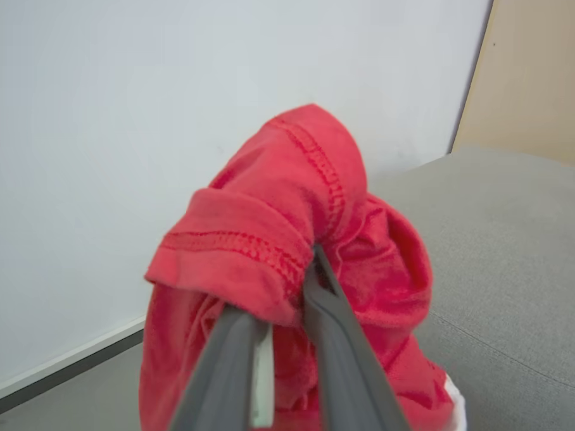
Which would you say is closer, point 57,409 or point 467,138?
point 57,409

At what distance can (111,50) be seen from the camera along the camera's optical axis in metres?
0.490

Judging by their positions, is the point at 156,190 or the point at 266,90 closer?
the point at 156,190

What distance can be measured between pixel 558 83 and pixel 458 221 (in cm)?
107.5

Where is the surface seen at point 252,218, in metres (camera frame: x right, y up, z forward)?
(-0.010, -0.001, 0.084)

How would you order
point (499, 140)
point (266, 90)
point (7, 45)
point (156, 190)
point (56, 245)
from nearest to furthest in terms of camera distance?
point (7, 45), point (56, 245), point (156, 190), point (266, 90), point (499, 140)

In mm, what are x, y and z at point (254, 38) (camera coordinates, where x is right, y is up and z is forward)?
(-70, 376, 659)

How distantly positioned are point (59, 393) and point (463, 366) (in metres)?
0.748

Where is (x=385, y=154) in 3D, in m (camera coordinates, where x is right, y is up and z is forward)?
(0.378, 0.237, 1.207)

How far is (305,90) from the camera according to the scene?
0.808 m

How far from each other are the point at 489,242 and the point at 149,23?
686 mm

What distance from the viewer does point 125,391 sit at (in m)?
0.612

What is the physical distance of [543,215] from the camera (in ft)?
2.013

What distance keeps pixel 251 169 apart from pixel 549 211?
0.773 m

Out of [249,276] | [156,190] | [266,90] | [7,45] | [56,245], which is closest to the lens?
[249,276]

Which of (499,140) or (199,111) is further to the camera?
(499,140)

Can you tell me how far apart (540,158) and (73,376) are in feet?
4.543

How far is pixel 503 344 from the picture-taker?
38.1 cm

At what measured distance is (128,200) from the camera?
595mm

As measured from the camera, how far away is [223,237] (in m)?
0.084

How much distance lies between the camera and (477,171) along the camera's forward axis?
0.816m

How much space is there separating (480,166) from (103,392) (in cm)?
107.5

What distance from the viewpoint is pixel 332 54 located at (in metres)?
0.827
